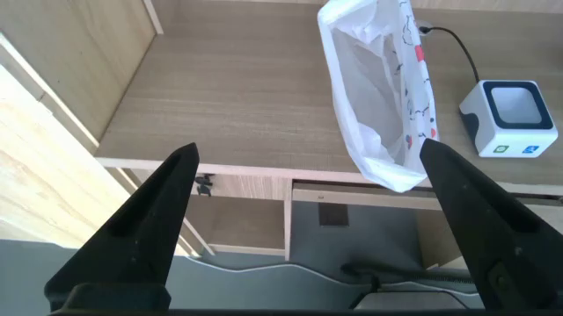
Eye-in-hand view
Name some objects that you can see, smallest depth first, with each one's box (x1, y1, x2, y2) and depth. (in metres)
- white cube device: [460, 80, 558, 158], 0.433 m
- black cable: [340, 262, 473, 284], 1.051 m

